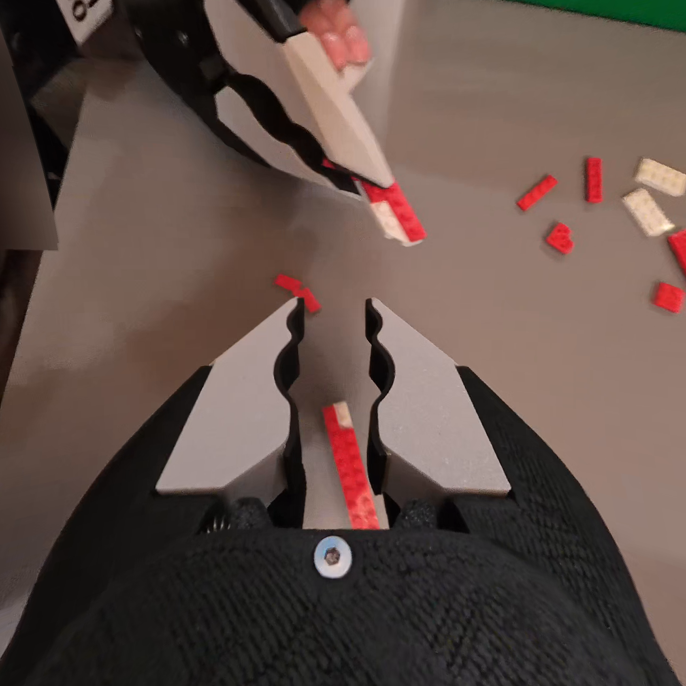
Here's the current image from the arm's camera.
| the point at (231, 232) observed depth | 21.6 centimeters |
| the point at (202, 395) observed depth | 8.5 centimeters |
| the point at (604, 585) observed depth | 5.3 centimeters |
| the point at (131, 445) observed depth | 7.2 centimeters |
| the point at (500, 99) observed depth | 23.4 centimeters |
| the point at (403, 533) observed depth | 5.5 centimeters |
